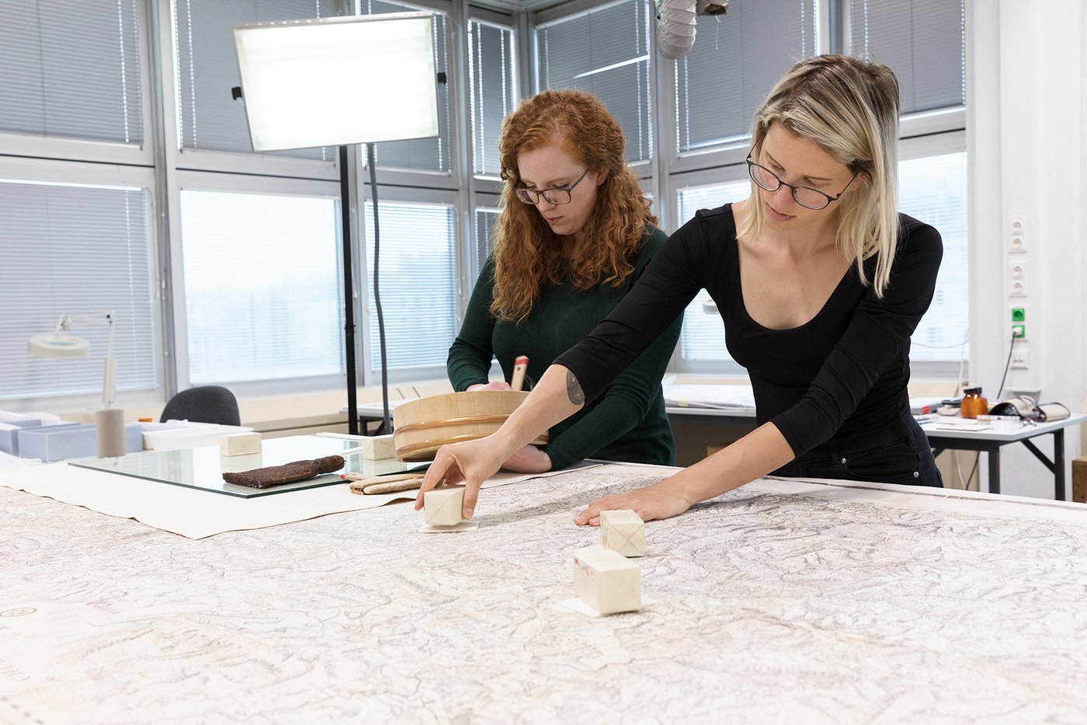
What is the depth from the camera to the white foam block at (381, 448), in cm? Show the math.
Edges: (361, 446), (395, 446)
Physical size across the view: about 5.9 cm
Size in pixels = 395 - 361 = 34 px
Focal length: about 920 px
Distance from the camera = focal length * physical size / size in pixels = 920 * 5.9 / 34 = 159.6 cm
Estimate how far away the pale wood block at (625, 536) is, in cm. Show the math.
Edges: (626, 509), (626, 557)
Physical size across the view: about 4.9 cm
Size in pixels = 557 - 509 = 48 px
Distance from the camera = focal length * physical size / size in pixels = 920 * 4.9 / 48 = 93.9 cm
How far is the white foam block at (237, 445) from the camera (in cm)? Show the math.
Edges: (218, 447), (261, 442)
Physical size across the view: about 8.1 cm
Size in pixels = sqrt((261 - 218)^2 + (447 - 442)^2) = 43 px
Distance from the camera = focal length * physical size / size in pixels = 920 * 8.1 / 43 = 173.3 cm
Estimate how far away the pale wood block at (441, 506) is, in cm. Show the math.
Edges: (423, 506), (462, 506)
Physical size across the view: about 4.7 cm
Size in pixels = 462 - 423 = 39 px
Distance from the camera = focal length * physical size / size in pixels = 920 * 4.7 / 39 = 110.9 cm
